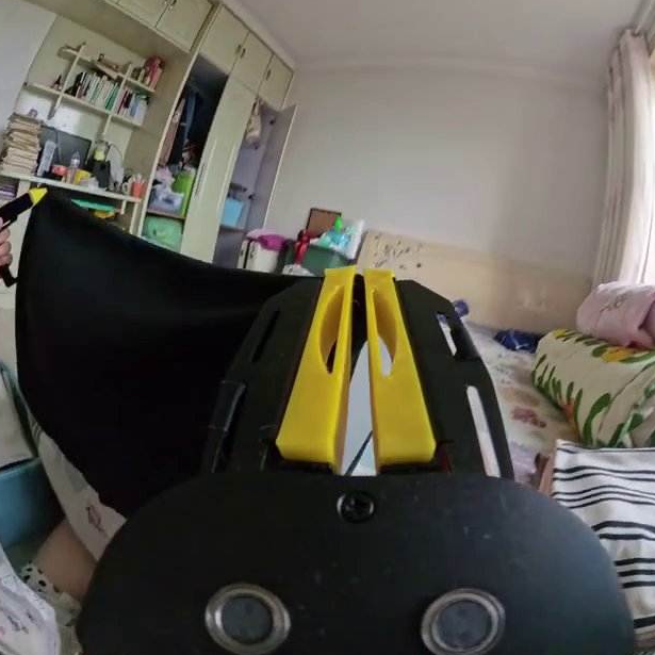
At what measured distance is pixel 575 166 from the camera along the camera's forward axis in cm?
237.8

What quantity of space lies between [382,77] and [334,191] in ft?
6.014

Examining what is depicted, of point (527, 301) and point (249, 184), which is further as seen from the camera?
point (249, 184)

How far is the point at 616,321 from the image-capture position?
3.393ft

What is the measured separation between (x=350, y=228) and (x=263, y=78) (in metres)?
2.678

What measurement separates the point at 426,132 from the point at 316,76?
6.863 ft

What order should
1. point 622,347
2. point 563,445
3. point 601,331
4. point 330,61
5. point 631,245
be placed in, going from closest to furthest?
1. point 563,445
2. point 622,347
3. point 601,331
4. point 631,245
5. point 330,61

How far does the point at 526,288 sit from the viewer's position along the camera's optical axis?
2.898 metres

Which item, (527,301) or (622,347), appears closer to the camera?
(622,347)

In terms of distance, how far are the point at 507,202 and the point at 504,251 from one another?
0.582 meters

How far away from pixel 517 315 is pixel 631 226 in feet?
5.187

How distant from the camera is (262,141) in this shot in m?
4.028

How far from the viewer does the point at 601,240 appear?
7.491 feet

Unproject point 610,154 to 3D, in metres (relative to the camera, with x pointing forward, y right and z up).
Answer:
(1.981, 3.129, 1.784)

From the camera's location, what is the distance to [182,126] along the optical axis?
2.982 m

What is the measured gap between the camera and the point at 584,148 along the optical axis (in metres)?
2.274

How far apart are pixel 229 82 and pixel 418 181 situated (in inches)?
112.28

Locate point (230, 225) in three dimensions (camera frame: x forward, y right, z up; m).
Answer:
(4.257, -1.494, 1.490)

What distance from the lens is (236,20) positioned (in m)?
2.526

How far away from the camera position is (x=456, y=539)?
43mm

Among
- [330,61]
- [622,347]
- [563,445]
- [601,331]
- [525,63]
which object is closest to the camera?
[563,445]

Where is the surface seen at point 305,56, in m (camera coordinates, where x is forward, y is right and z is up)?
(3.342, -0.464, 3.994)
